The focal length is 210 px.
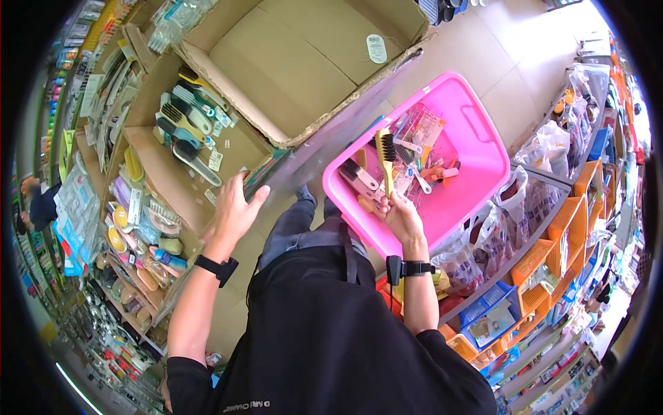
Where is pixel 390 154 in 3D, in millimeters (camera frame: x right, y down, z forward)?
(110, -100, 405)

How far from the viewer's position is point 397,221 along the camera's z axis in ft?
1.607

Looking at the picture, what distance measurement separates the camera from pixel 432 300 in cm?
39.4

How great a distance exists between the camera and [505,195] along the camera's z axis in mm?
951

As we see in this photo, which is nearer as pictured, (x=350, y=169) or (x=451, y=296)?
(x=350, y=169)

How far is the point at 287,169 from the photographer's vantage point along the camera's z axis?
53.6 centimetres

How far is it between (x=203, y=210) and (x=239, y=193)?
0.217m

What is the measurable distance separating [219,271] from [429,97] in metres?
0.840

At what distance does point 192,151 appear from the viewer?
1.572 ft

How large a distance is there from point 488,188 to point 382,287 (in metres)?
0.802

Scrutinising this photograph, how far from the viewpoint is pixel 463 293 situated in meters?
1.160

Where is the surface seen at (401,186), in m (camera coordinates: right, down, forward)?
(0.246, -0.067, 0.758)

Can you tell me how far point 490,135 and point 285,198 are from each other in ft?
3.229

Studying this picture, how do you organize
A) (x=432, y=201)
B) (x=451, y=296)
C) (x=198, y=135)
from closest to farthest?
(x=198, y=135)
(x=432, y=201)
(x=451, y=296)

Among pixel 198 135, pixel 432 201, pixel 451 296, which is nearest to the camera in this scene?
pixel 198 135

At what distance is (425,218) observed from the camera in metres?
0.731

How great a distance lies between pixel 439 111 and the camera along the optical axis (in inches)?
26.81

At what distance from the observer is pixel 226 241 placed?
1.134ft

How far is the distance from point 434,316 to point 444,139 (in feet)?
2.243

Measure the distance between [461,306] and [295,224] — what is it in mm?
775

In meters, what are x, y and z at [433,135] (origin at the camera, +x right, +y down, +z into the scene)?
(0.376, -0.264, 0.714)

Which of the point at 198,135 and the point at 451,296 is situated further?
the point at 451,296
